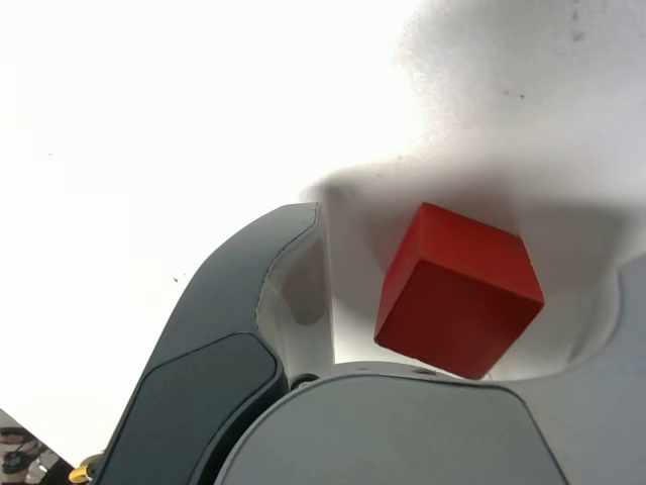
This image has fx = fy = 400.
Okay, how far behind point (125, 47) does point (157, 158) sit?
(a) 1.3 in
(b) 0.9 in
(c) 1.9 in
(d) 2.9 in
(b)
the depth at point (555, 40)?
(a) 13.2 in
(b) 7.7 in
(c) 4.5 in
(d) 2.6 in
(c)
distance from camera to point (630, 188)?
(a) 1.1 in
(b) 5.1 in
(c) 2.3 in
(b)
